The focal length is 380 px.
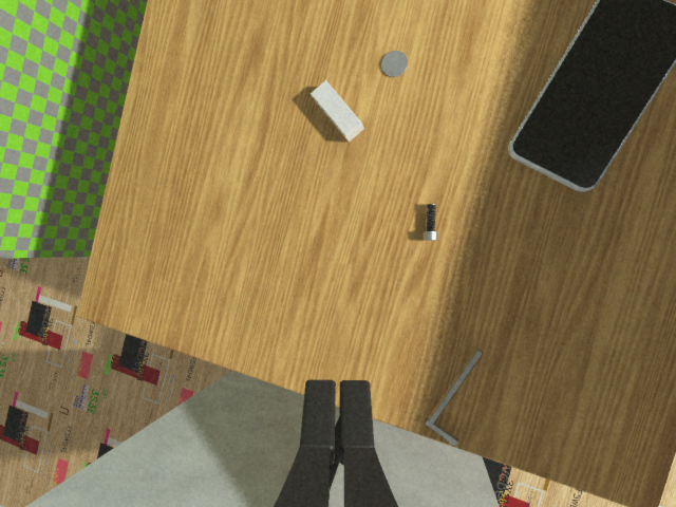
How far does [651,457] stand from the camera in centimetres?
29.1

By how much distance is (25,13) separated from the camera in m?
0.506

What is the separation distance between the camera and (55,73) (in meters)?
0.564

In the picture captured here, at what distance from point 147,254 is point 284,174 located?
0.513 feet

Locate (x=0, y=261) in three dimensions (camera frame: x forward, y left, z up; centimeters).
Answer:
(128.3, 113.0, -2.7)

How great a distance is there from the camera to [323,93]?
12.64 inches

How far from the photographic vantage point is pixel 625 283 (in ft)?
0.964

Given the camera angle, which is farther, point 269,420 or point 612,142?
point 269,420

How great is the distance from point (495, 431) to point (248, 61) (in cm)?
38.5

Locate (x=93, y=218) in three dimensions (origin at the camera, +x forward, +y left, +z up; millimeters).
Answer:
(697, 445, 64)

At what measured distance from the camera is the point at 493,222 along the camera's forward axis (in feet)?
1.022

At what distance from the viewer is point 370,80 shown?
330mm

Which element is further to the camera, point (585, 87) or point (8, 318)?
point (8, 318)

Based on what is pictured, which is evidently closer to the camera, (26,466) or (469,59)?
(469,59)

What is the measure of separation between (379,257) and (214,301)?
15.9 centimetres

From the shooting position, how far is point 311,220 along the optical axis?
340 millimetres

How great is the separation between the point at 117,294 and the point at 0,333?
1308 millimetres
